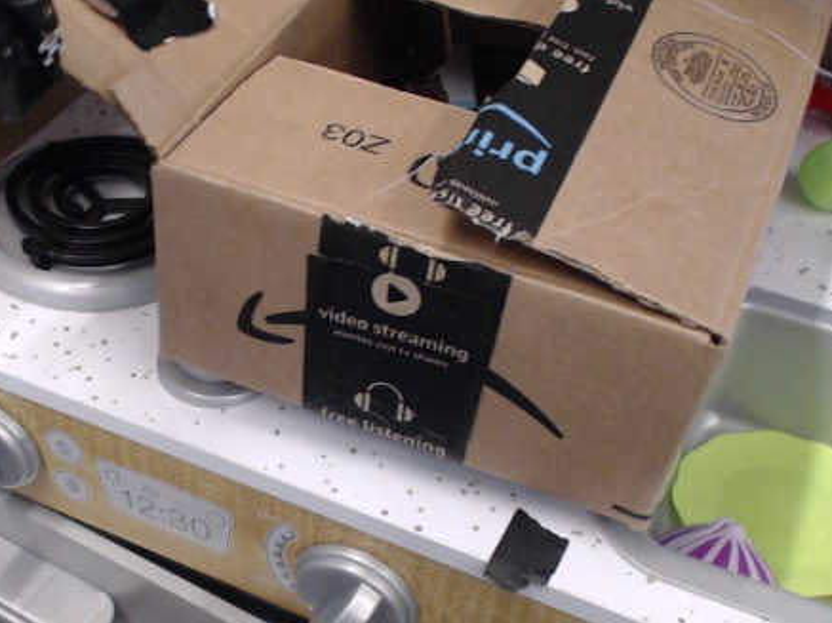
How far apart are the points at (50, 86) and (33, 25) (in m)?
0.053
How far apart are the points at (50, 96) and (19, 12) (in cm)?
5.5
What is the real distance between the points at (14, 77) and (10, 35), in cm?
1.3
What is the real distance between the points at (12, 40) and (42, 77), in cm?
1.8
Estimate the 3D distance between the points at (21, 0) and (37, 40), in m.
0.013
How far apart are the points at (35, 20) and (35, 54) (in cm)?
1.9
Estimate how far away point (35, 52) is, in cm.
37.6
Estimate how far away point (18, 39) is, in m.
0.372
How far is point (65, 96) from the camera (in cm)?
42.1
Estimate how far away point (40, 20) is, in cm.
35.9
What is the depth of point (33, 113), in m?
0.399
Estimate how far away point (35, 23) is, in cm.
35.8
